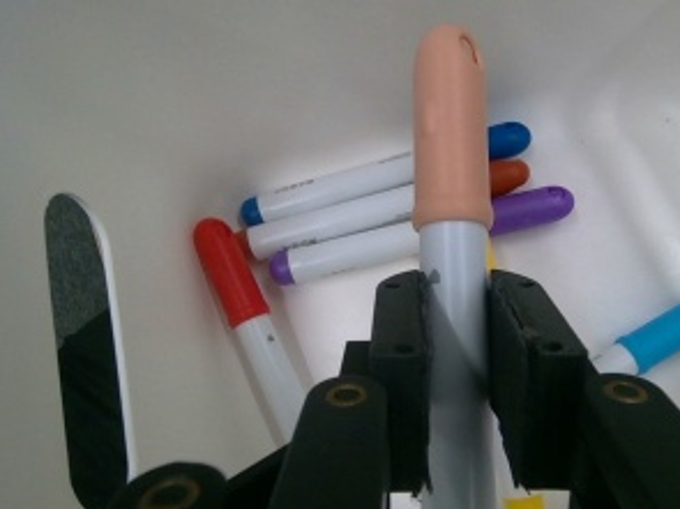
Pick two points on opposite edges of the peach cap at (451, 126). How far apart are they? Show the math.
True span ~ 1.5 cm
Endpoints: (416, 126), (485, 126)
Span in pixels = 485 - 416 = 69 px
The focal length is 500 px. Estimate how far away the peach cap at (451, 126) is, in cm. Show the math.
Distance = focal length * true span / span in pixels = 500 * 1.5 / 69 = 10.9 cm
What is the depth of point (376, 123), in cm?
21.1
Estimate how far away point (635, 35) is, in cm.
20.1
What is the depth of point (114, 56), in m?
0.136
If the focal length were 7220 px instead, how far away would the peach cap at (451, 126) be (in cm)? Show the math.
Distance = focal length * true span / span in pixels = 7220 * 1.5 / 69 = 157.0 cm
